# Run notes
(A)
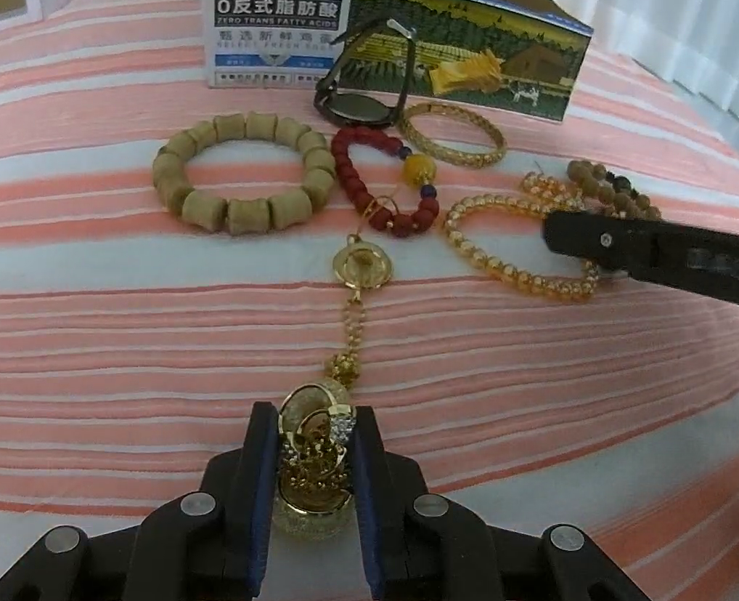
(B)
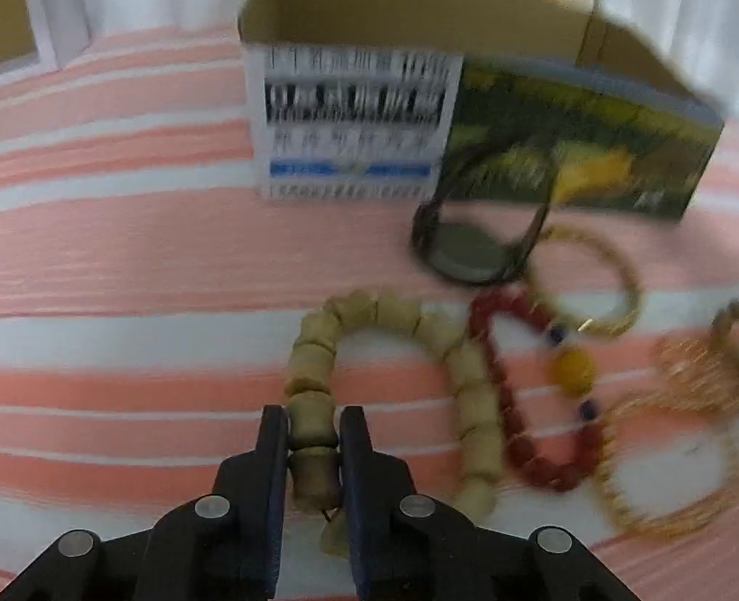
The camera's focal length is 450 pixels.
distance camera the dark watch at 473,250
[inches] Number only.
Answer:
7
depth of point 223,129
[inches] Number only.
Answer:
10
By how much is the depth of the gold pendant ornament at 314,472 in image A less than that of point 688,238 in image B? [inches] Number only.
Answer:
5
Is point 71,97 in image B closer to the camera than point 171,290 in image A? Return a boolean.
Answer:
False
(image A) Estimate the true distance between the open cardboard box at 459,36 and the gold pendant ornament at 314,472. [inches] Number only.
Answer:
10
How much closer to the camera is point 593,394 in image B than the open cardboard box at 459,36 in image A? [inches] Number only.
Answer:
4
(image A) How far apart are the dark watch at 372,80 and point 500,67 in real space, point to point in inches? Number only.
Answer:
4
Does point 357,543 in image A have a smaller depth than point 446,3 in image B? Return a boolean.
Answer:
True
